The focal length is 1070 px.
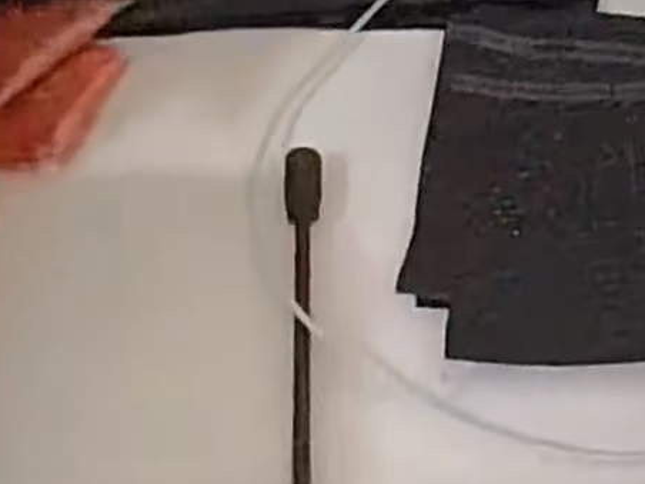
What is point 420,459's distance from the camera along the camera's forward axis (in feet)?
1.793

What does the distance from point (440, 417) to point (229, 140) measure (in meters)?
0.266

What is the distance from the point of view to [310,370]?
58.3cm

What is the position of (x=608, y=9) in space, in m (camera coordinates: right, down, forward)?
(0.206, -0.167, 0.760)

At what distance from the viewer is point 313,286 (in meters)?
0.618

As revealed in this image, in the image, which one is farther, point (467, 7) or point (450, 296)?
point (467, 7)

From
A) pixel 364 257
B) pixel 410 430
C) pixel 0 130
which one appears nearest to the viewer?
pixel 410 430

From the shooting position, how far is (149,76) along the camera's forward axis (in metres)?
0.757

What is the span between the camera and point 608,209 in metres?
0.618

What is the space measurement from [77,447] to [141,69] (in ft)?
0.872

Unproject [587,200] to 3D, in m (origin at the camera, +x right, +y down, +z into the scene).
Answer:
(0.155, -0.024, 0.623)

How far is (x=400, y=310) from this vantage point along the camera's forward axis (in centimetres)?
60.2

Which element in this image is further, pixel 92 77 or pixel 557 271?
pixel 92 77

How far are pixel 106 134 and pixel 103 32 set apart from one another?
0.106 m

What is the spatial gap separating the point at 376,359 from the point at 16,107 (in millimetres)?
336

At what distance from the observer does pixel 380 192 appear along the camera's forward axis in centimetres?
68.7

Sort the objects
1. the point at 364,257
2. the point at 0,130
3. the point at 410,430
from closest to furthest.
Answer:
the point at 410,430 < the point at 364,257 < the point at 0,130

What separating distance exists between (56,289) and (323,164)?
187 millimetres

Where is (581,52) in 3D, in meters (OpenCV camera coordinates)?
(0.173, -0.126, 0.706)

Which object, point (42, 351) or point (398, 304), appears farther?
point (42, 351)

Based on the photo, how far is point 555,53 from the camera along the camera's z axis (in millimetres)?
707

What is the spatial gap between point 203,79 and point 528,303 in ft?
0.970

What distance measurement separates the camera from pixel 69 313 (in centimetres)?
68.6
